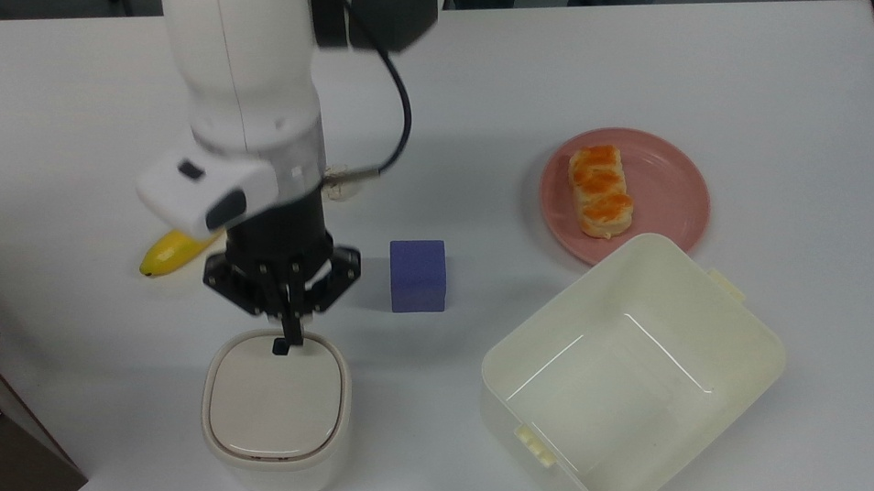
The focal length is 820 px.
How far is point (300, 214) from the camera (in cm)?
58.2
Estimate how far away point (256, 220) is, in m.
0.572
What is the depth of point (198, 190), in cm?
52.1
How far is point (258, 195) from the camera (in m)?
0.538
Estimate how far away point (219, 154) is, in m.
0.527
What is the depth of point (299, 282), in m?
0.645
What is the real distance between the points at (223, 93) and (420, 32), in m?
0.155
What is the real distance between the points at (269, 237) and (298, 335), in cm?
13.9
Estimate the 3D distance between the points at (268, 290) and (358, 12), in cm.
22.6
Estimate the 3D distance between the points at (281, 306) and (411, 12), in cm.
25.7
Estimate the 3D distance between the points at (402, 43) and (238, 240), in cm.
18.2
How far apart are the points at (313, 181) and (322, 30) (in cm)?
10.1
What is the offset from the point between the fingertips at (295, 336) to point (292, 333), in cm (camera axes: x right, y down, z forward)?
-0.1, -0.3, -1.0
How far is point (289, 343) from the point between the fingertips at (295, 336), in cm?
1.3
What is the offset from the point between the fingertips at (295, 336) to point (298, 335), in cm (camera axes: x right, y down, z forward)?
0.5, -0.1, -1.7
